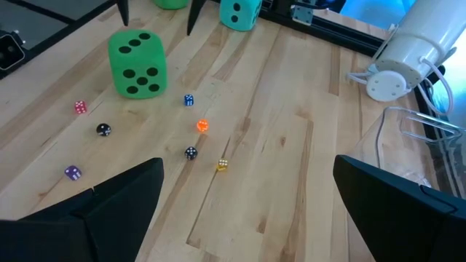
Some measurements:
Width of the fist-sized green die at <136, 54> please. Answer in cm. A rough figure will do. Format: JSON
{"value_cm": 8}
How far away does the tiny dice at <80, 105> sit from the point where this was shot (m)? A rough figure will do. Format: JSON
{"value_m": 0.35}
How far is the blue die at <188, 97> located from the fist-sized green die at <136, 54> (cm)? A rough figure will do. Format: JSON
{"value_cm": 10}
